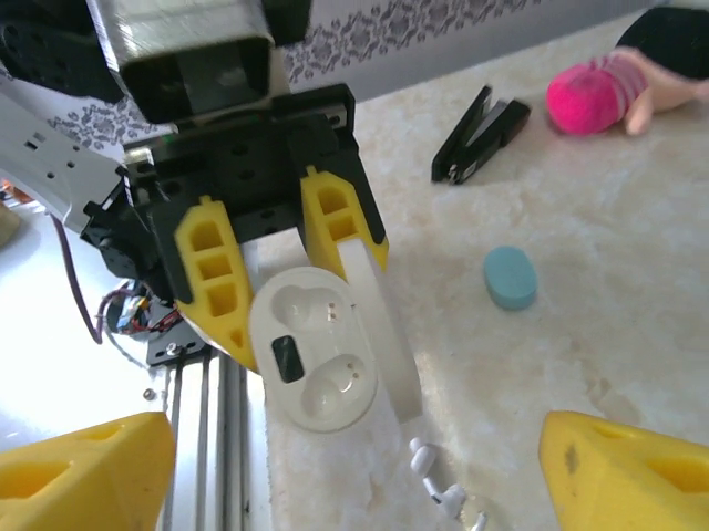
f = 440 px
> Let me know whether the surface at <526, 210> is farther from the camera than 25 cm. True or false?
True
> Compute the depth of the surface at <619, 375> in camera coordinates.
33.8 cm
> Checking: how far is the surface at <187, 377> from my camera right now?
43.6 cm
> Report the depth value at the surface at <307, 269>.
15.5 cm
